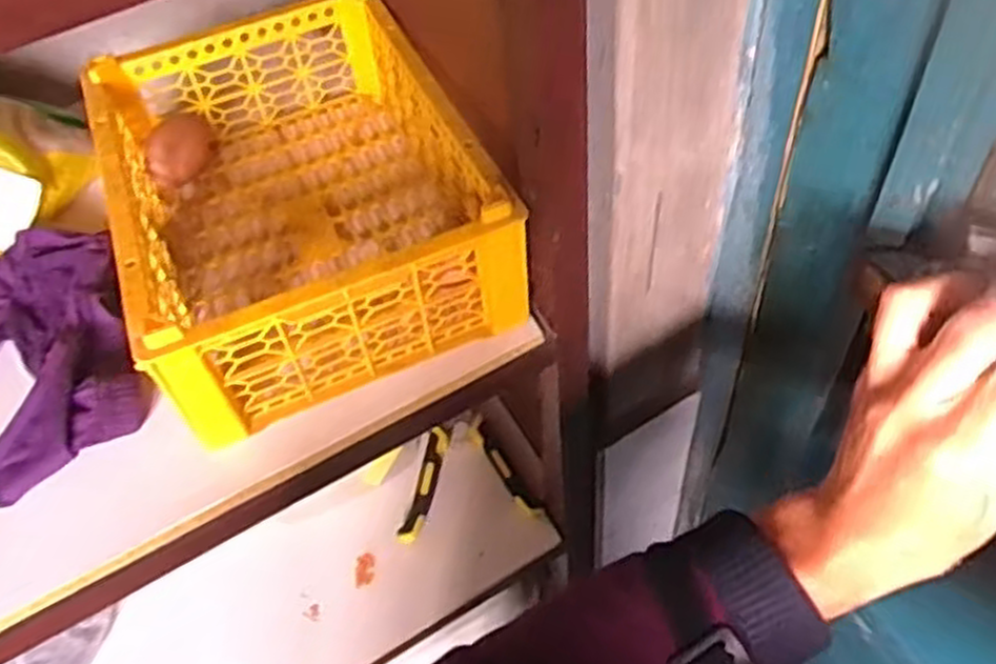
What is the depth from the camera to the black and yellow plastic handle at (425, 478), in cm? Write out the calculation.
Opposite edges: (442, 427), (406, 543)
True size across the line of sight ~ 12.5 cm
Apparent size = sqrt((442 - 406)**2 + (543 - 427)**2) = 121 px
Focal length ~ 830 px
Distance from the camera = focal length * true size / apparent size = 830 * 12.5 / 121 = 85.7 cm
